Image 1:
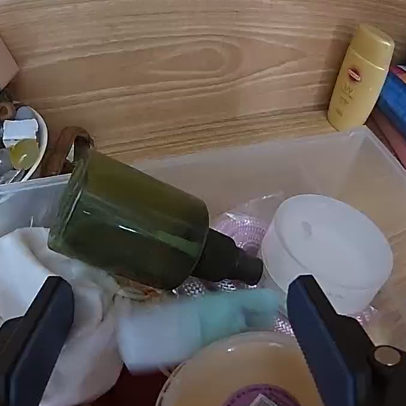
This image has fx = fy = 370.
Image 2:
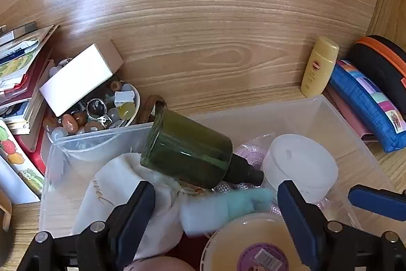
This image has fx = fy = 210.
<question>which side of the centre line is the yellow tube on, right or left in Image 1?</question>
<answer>right</answer>
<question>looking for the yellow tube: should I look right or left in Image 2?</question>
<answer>right</answer>
